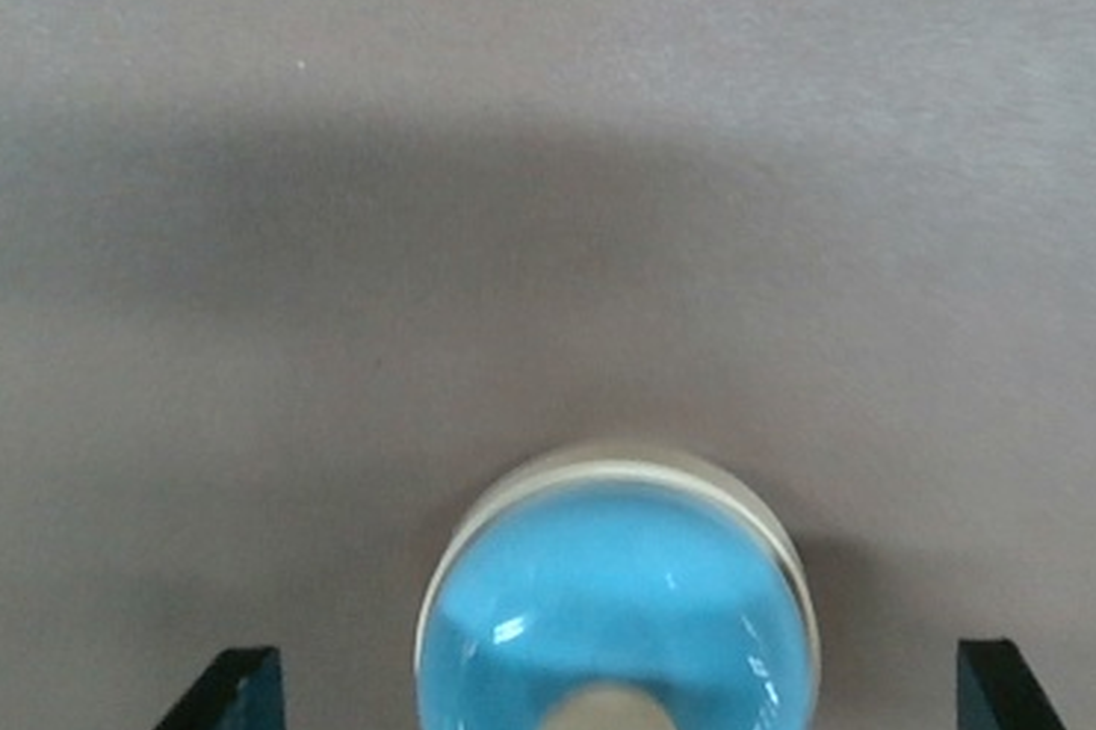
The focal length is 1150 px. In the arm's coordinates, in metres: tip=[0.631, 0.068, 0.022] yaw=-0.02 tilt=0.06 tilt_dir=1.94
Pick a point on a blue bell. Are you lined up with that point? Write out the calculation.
Blue bell: at (618, 704)
Spot straight below the gripper: (619, 663)
Gap right in the image ~ 0.001 m
Gap up in the image ~ 0.000 m
Image right, in the arm's axes = (cos(yaw), sin(yaw)) = (cos(-0.02), sin(-0.02)) = (1.000, -0.020)
Image up, in the arm's axes = (-sin(yaw), cos(yaw)) = (0.020, 1.000)
Move = gap right * image right + gap up * image up = 0.001 * (1.000, -0.020) + 0.000 * (0.020, 1.000) = (0.001, 0.000) m
Target = tip + move = (0.631, 0.068) + (0.001, 0.000) = (0.632, 0.068) m
Distance to move = sqrt(0.001**2 + 0.000**2) = 0.001 m
Lined up (within 0.02 m)? 0.001 < 0.02, so yes
